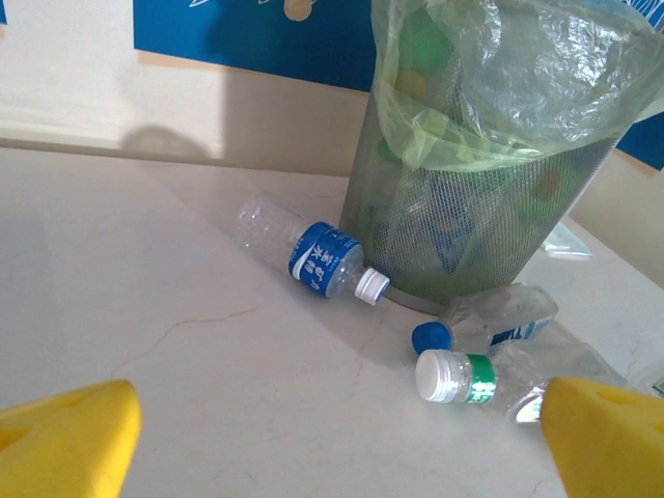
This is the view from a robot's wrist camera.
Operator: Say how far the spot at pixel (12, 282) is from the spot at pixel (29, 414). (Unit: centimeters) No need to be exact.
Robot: 32 centimeters.
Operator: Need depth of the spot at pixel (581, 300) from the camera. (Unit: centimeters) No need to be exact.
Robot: 53 centimeters.
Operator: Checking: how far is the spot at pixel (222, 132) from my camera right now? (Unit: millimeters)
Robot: 575 millimeters.
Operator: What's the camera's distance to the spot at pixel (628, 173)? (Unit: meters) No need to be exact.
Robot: 0.75 meters.
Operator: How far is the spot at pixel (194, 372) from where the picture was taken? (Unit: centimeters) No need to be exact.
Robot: 30 centimeters.
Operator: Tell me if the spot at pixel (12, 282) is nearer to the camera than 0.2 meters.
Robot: No.
